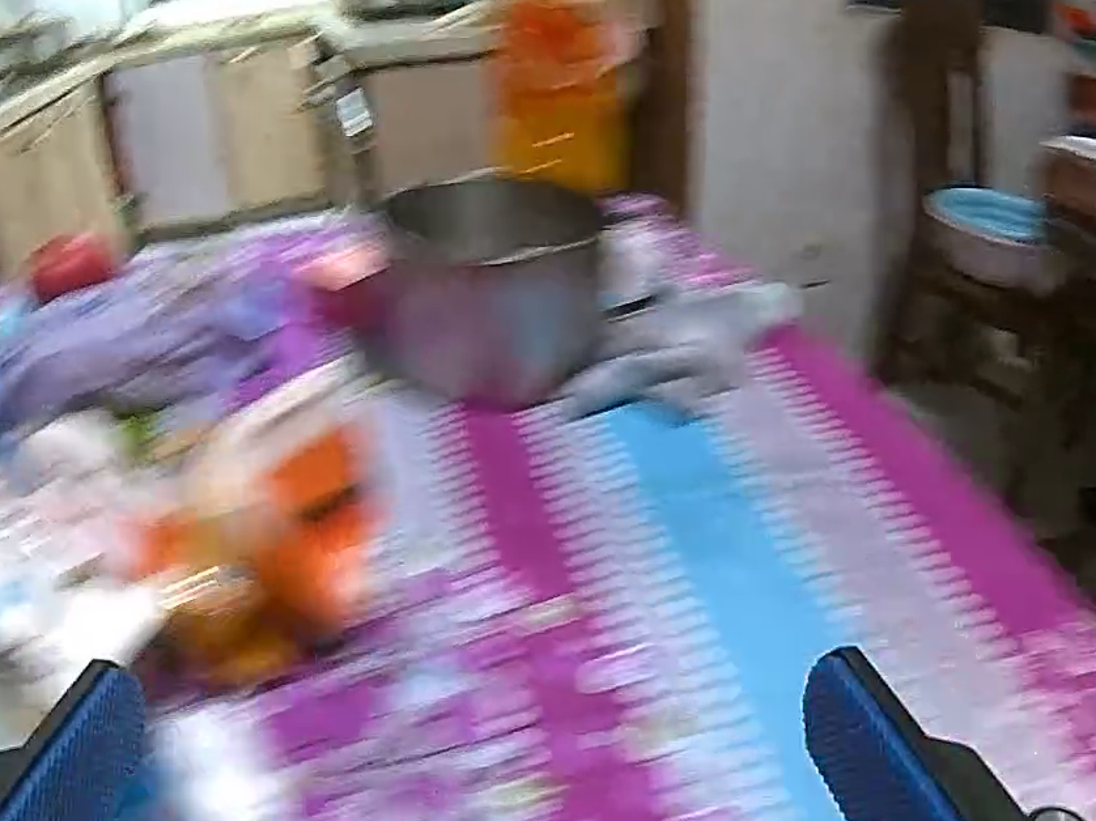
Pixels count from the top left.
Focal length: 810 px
- Does the steel pot at x=487, y=311 have a width larger than 0.07 metres?
- yes
